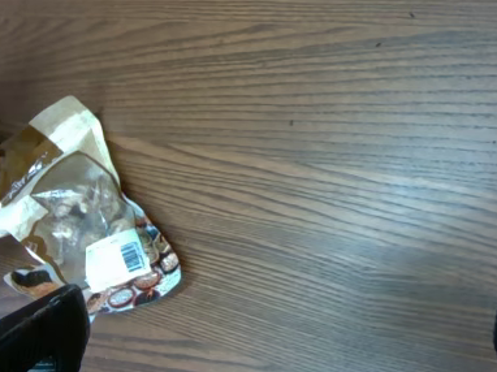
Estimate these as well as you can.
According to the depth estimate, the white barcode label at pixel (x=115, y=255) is 35.0 cm from the camera.
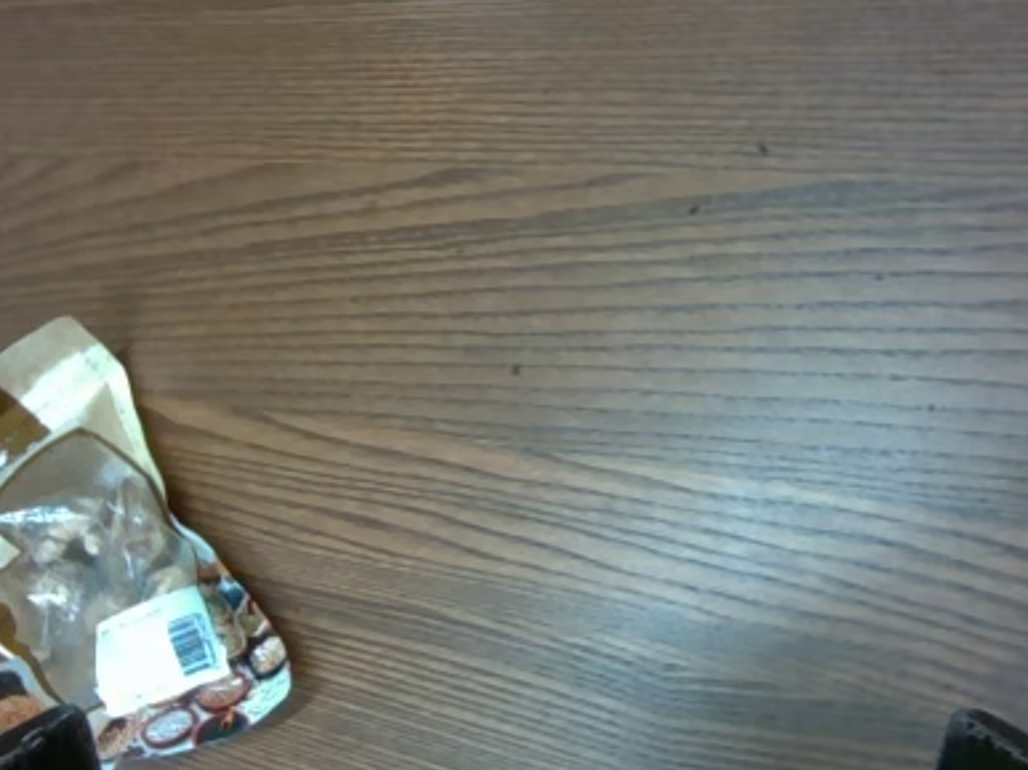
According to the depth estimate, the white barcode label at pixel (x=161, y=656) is 35.0 cm from the camera.
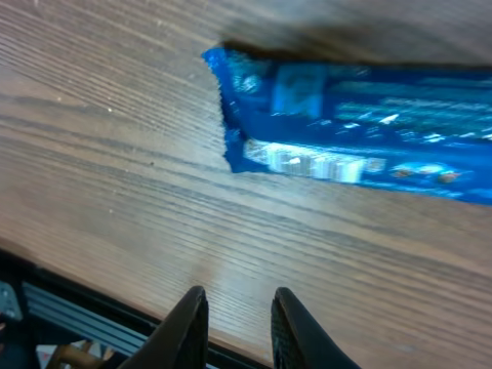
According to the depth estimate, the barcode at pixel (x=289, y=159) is 14.4 cm from the camera.
